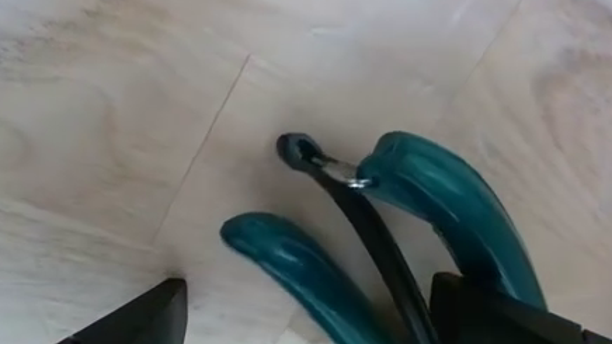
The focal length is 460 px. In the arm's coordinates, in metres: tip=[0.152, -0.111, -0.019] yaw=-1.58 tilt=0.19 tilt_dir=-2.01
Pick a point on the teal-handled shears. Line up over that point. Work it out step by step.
Teal-handled shears: at (399, 263)
Where the gripper would land: (303, 290)
Error right in the image ≈ 0.016 m
Error up in the image ≈ 0.014 m
Image right, in the arm's axes = (cos(yaw), sin(yaw)) = (cos(-1.58), sin(-1.58)) = (-0.009, -1.000)
Image up, in the arm's axes = (-sin(yaw), cos(yaw)) = (1.000, -0.009)
Move = error right × image right + error up × image up = 0.016 × (-0.009, -1.000) + 0.014 × (1.000, -0.009) = (0.014, -0.016) m
Goal = tip + move = (0.152, -0.111) + (0.014, -0.016) = (0.166, -0.127) m
Length of the move = √(0.014² + (-0.016)²) = 0.021 m
Lined up before the move (within 0.02 m)? 0.021 ≥ 0.02, so no
